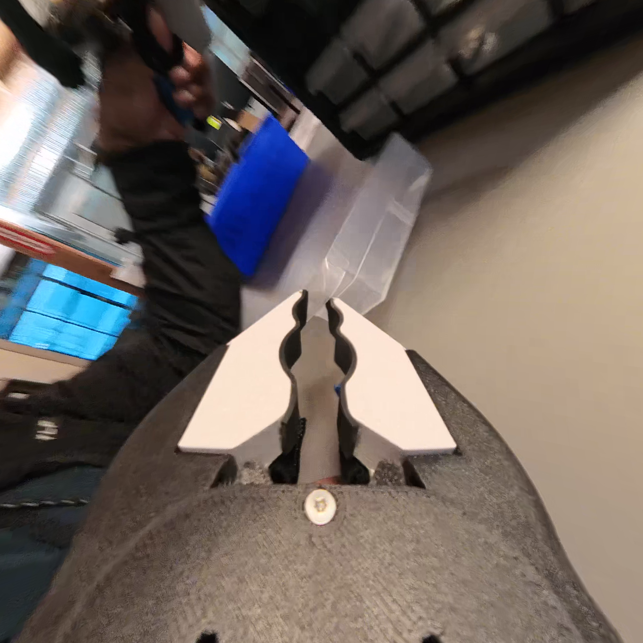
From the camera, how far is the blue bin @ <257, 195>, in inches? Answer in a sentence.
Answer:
The estimated depth of the blue bin @ <257, 195> from the camera is 19.2in.
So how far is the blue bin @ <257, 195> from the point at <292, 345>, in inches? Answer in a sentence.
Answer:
The blue bin @ <257, 195> and the point at <292, 345> are 18.3in apart.
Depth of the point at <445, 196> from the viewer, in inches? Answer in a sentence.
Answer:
In camera coordinates, the point at <445, 196> has a depth of 8.0in.
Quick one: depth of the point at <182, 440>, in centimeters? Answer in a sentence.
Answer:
Looking through the camera, the point at <182, 440> is about 6.5cm away.
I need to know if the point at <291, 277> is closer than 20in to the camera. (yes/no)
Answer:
yes
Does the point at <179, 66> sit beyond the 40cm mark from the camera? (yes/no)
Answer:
no
